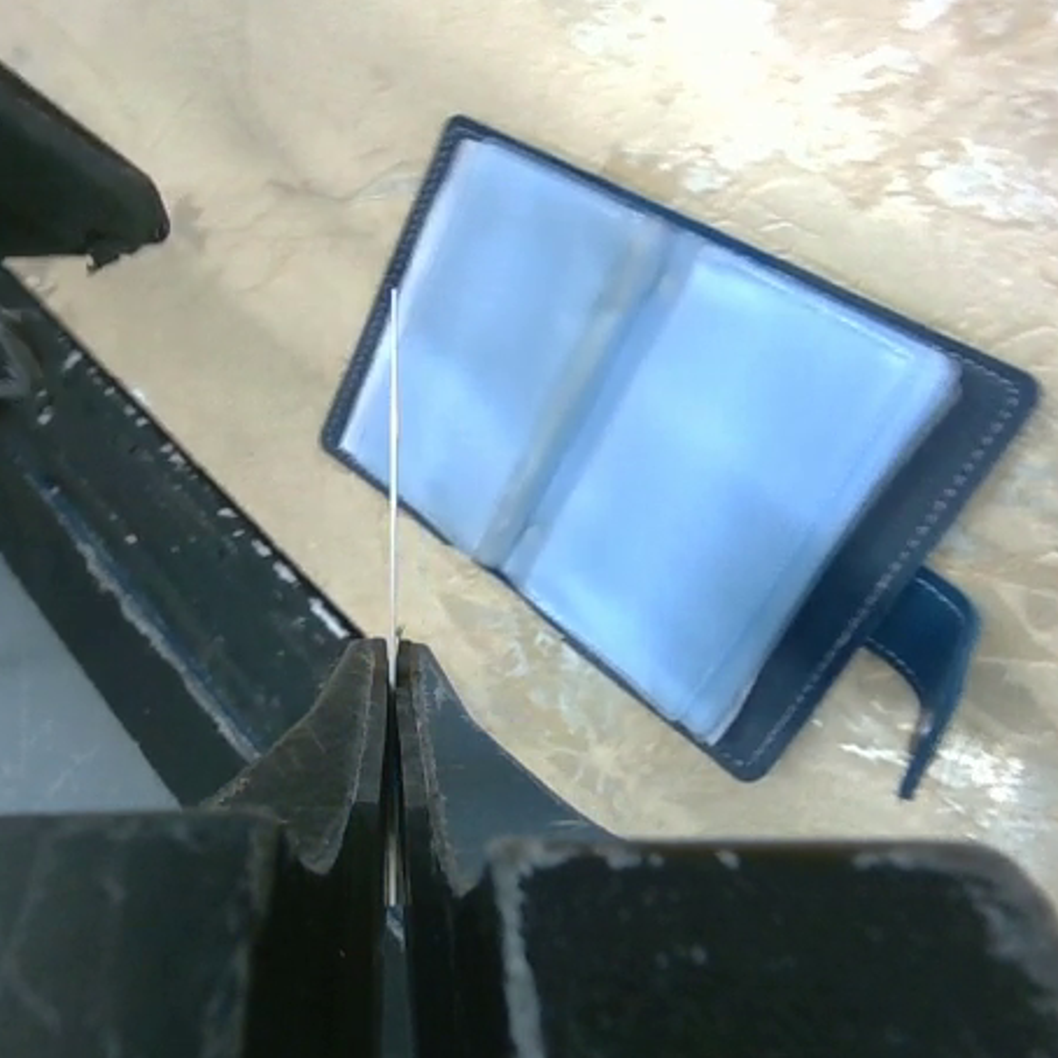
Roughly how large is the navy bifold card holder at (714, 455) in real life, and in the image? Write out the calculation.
Physical span: about 17.1 cm
Opposite edges: (361, 336), (978, 618)
Span in pixels = sqrt((978 - 361)^2 + (618 - 336)^2) = 678 px
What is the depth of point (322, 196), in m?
0.282
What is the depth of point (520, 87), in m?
0.236
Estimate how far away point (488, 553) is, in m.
0.245
